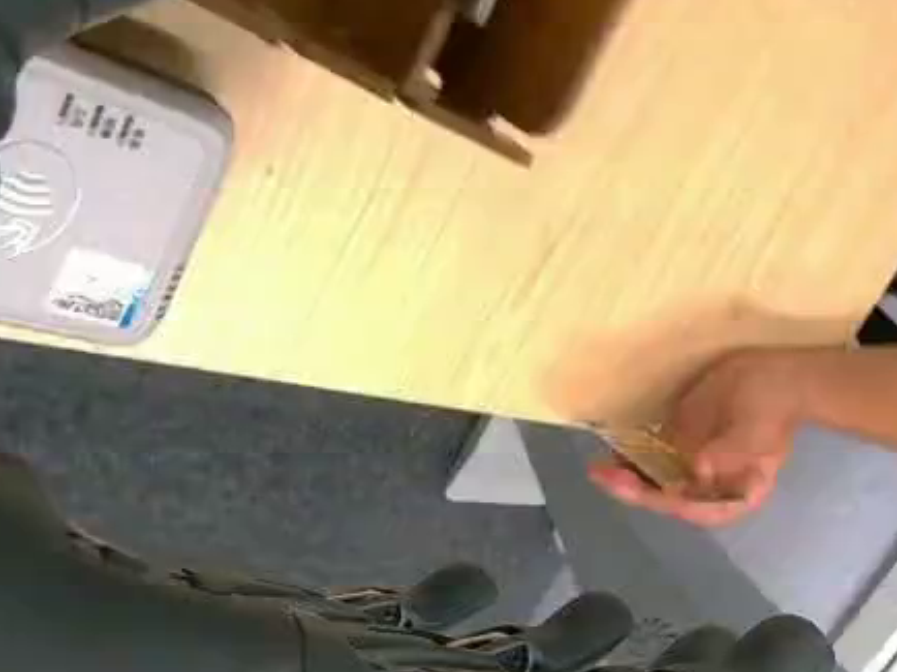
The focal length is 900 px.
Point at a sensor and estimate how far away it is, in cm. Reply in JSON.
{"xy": [98, 201], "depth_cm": 25.9}
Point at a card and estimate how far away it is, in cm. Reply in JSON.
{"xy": [652, 455], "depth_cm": 54.1}
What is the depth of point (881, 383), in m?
0.549
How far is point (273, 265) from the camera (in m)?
0.331
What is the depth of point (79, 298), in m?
0.271
